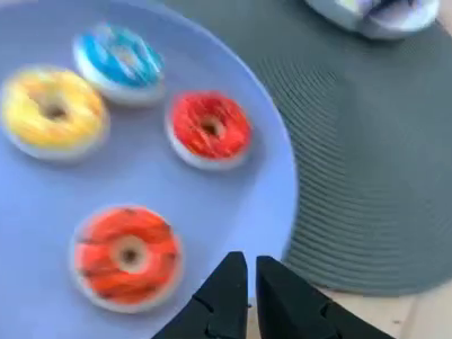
Input: What width must the gripper clear to close on the small donut at pixel [126, 270]?
Output: Approximately 2.1 inches
Input: Measure the yellow donut at pixel [54, 114] to the small donut at pixel [126, 270], straight line.
Output: Approximately 3.5 inches
Input: Estimate depth: the yellow donut at pixel [54, 114].
Output: Approximately 7.3 inches
Input: How far does the camera sit from the small donut at pixel [126, 270]?
Output: Approximately 6.9 inches
